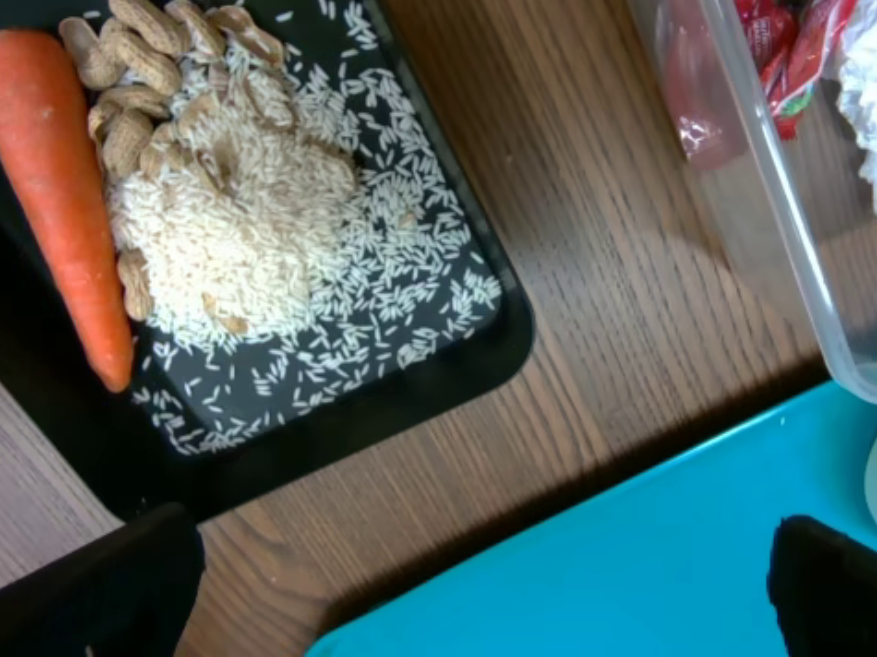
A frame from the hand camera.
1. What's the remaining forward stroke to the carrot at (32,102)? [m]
0.140 meters.
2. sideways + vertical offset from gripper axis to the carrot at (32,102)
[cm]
Left 15.2 centimeters / up 5.2 centimeters.
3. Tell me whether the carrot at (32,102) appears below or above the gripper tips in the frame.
Above.
